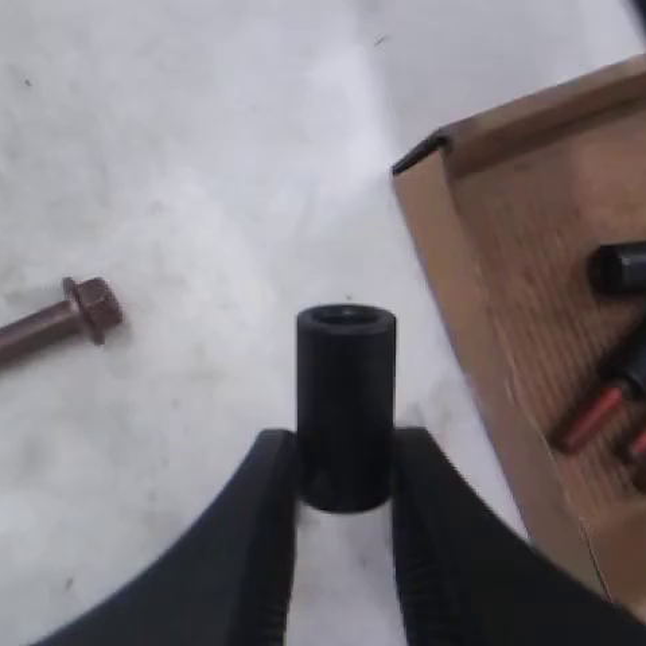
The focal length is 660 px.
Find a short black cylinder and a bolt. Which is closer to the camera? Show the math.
Short black cylinder: pixel (346, 342), depth ≈ 10.7 cm
Bolt: pixel (89, 310), depth ≈ 17.5 cm
Compare the depths: 10.7 < 17.5
Closer to the camera: short black cylinder
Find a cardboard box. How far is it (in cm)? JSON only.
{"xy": [517, 189], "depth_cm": 22.7}
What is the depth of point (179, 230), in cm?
19.6
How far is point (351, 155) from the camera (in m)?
0.212
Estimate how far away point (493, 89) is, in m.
0.228
